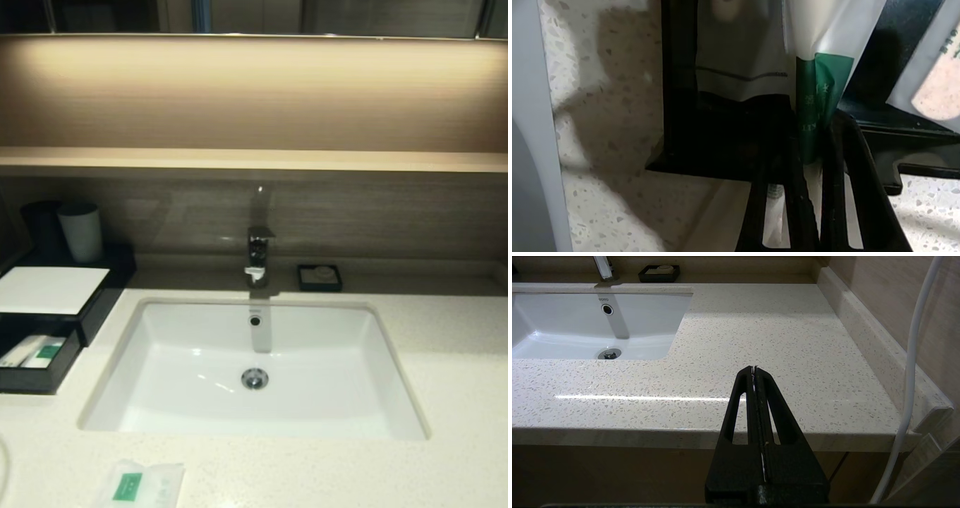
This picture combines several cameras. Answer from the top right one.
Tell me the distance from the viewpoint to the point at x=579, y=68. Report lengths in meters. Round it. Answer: Roughly 0.19 m.
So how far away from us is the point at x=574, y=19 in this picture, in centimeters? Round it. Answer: Roughly 18 cm.
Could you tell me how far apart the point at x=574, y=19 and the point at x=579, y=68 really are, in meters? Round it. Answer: Roughly 0.02 m.
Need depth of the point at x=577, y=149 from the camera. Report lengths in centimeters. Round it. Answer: Roughly 21 cm.
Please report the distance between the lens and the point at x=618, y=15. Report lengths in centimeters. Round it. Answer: Roughly 18 cm.
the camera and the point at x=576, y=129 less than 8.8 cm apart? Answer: No.
